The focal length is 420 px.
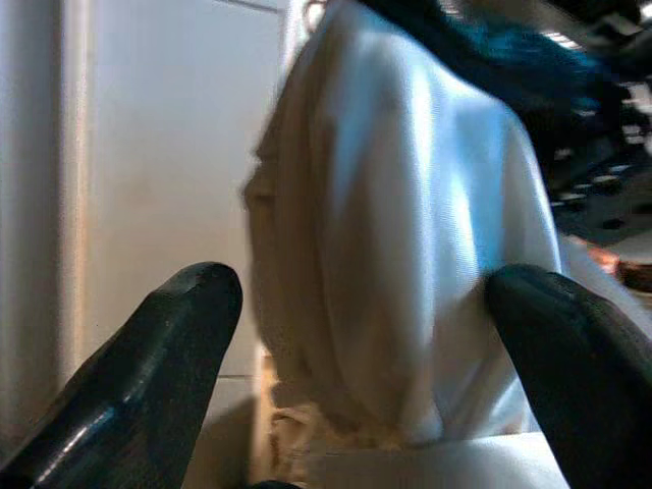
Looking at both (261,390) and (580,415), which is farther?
(261,390)

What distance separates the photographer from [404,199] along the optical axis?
0.087 meters

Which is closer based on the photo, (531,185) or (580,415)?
(580,415)

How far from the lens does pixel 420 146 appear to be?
87mm

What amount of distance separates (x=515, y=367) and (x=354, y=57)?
2.97 inches

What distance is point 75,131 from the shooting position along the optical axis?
0.279m

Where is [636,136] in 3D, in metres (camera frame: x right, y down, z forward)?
(0.079, -0.029, 0.108)

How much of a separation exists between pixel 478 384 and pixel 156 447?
0.071 metres

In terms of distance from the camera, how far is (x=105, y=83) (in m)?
0.281

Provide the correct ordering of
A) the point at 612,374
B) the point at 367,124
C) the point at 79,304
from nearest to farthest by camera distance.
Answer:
1. the point at 612,374
2. the point at 367,124
3. the point at 79,304

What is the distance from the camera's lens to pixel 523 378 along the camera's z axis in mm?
87

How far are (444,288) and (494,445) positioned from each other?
39mm

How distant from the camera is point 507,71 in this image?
0.101 m

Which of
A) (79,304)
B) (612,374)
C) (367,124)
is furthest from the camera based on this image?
(79,304)

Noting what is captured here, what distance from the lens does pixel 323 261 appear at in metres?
0.099

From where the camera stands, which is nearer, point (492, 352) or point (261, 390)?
point (492, 352)

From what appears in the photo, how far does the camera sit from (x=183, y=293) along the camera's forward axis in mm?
76

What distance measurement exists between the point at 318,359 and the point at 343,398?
0.039 ft

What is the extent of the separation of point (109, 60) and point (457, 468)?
1.024 feet

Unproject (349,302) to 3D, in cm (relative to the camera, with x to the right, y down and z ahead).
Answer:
(0.4, 1.3, 9.6)

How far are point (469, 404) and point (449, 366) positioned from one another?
0.45 inches

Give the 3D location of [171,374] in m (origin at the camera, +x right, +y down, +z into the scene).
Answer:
(-0.025, 0.020, 0.066)

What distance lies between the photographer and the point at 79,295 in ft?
0.993
